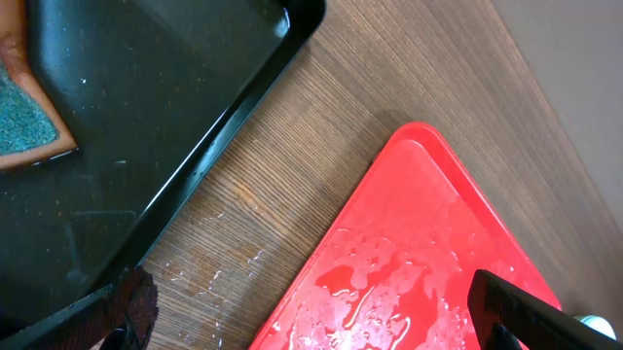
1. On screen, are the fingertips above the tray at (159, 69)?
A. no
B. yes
A
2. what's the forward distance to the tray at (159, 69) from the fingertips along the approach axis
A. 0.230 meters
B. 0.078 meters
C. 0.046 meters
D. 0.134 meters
D
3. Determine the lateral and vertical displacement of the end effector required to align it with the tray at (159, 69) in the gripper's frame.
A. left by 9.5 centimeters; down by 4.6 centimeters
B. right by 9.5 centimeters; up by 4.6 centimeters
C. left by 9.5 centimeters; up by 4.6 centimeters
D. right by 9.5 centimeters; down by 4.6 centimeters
C
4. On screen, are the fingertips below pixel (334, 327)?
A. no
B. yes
A
